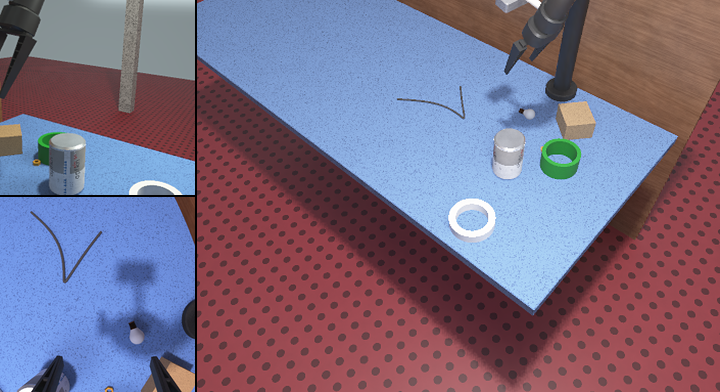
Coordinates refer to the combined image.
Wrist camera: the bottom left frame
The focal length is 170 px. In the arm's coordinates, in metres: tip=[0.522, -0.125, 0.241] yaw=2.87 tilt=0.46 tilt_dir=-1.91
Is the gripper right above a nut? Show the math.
Nut: pixel (109, 388)
Where the gripper would land: (103, 337)
Offset right in the picture ≈ 0.012 m
Offset up in the picture ≈ -0.104 m
Picture right, in the arm's axes = (cos(yaw), sin(yaw)) = (cos(2.87), sin(2.87)) = (-0.963, 0.268)
Picture up, in the arm's axes = (-sin(yaw), cos(yaw)) = (-0.268, -0.963)
Move = offset right × picture right + offset up × picture up = 0.012 × (-0.963, 0.268) + (-0.104) × (-0.268, -0.963) = (0.016, 0.103) m
Target = tip + move = (0.522, -0.125) + (0.016, 0.103) = (0.538, -0.022) m
Distance to move = √(0.016² + 0.103²) = 0.104 m
Lined up (within 0.02 m)? 0.104 ≥ 0.02, so no
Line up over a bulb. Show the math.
Bulb: pixel (136, 333)
Where the gripper would land: (103, 337)
Offset right in the picture ≈ 0.060 m
Offset up in the picture ≈ 0.011 m
Picture right, in the arm's axes = (cos(yaw), sin(yaw)) = (cos(2.87), sin(2.87)) = (-0.963, 0.268)
Picture up, in the arm's axes = (-sin(yaw), cos(yaw)) = (-0.268, -0.963)
Move = offset right × picture right + offset up × picture up = 0.060 × (-0.963, 0.268) + 0.011 × (-0.268, -0.963) = (-0.061, 0.005) m
Target = tip + move = (0.522, -0.125) + (-0.061, 0.005) = (0.461, -0.120) m
Distance to move = √((-0.061)² + 0.005²) = 0.061 m
Lined up to begin with (within 0.02 m)? 0.061 ≥ 0.02, so no
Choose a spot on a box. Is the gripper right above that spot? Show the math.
Box: pixel (177, 375)
Where the gripper would land: (103, 337)
Offset right in the picture ≈ 0.137 m
Offset up in the picture ≈ -0.070 m
Picture right, in the arm's axes = (cos(yaw), sin(yaw)) = (cos(2.87), sin(2.87)) = (-0.963, 0.268)
Picture up, in the arm's axes = (-sin(yaw), cos(yaw)) = (-0.268, -0.963)
Move = offset right × picture right + offset up × picture up = 0.137 × (-0.963, 0.268) + (-0.070) × (-0.268, -0.963) = (-0.113, 0.104) m
Target = tip + move = (0.522, -0.125) + (-0.113, 0.104) = (0.409, -0.021) m
Distance to move = √((-0.113)² + 0.104²) = 0.154 m
Lined up (within 0.02 m)? 0.154 ≥ 0.02, so no
